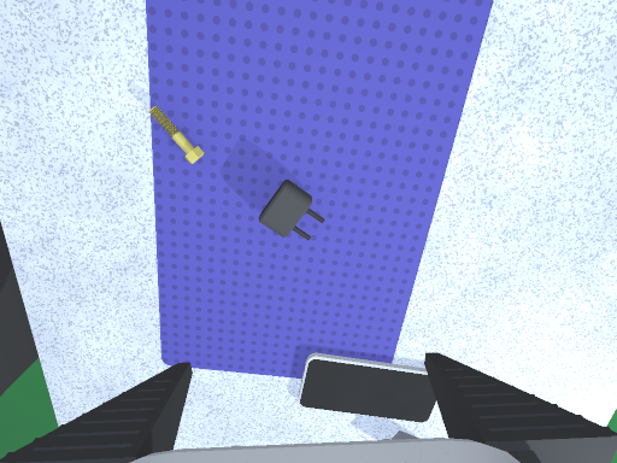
Is the bolt at [177, 135] less than 350 mm away from where the picture was taken? (yes/no)
Yes.
Of the phone at [366, 388] and the surface at [615, 60], which one is farther from the camera?
The phone at [366, 388].
Camera-to-plug at [288, 210] range? A rough figure will do.
273 mm.
I want the one farther from the camera, the surface at [404, 367] or the surface at [425, 169].
The surface at [404, 367].
Tell me the distance between the phone at [366, 388] and the plug at [288, 210]. A rough figure will do.
211 mm.
how far away is the surface at [298, 168] from the camera in this shot
A rough figure will do.
281 mm.
what depth is the surface at [286, 265] at
A rough figure will do.
315 mm.
How far does the camera sit from the surface at [153, 310]? A rough figure will do.
335 mm.
